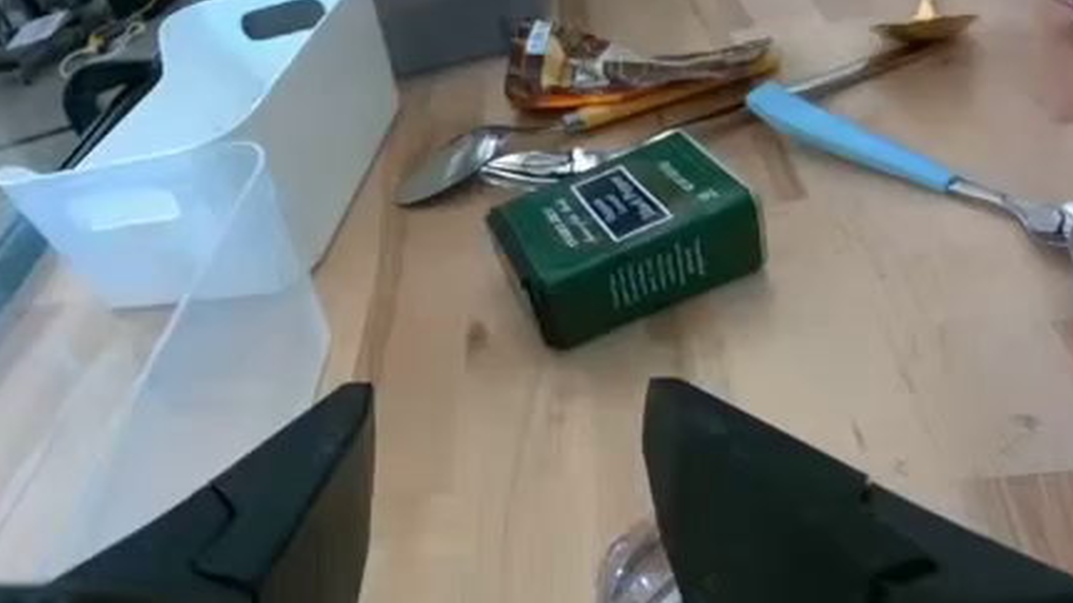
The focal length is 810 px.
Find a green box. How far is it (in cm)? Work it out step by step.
Pixel: (623, 242)
Edge pixels: (518, 284), (746, 186)
Span in pixels = √((746 − 518)² + (284 − 186)²) = 248 px
Actual span ≈ 8.2 cm
Depth = focal length × actual span / span in pixels = 810 × 8.2 / 248 = 26.8 cm
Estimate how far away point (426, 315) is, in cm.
32.0
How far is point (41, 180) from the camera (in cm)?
33.4
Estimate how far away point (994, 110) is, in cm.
30.5
